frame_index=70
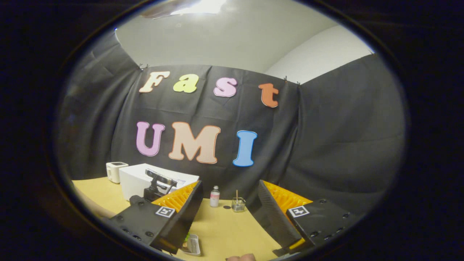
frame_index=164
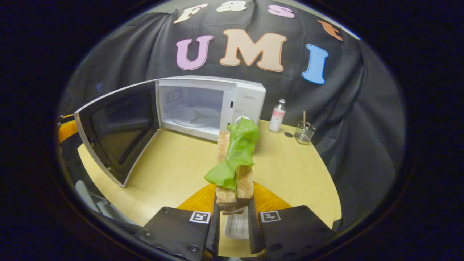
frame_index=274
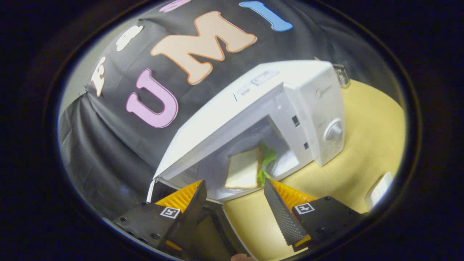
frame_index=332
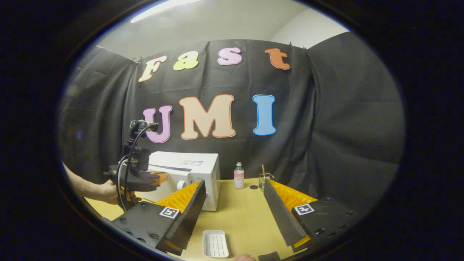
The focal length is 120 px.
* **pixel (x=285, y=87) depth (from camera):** 74.5 centimetres.
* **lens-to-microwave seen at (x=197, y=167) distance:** 42.5 centimetres.
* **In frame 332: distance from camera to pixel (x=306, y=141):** 74.6 centimetres.
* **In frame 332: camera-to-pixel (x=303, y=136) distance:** 74.9 centimetres.
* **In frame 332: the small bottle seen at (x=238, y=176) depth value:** 62.3 centimetres.
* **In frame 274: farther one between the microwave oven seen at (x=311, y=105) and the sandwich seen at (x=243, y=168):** The sandwich.
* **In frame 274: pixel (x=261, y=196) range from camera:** 27.6 centimetres.
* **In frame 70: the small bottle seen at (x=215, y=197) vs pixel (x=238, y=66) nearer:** The small bottle seen at (x=215, y=197).
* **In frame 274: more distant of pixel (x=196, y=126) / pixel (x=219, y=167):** Pixel (x=219, y=167).
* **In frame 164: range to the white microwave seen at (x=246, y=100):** 30.2 centimetres.
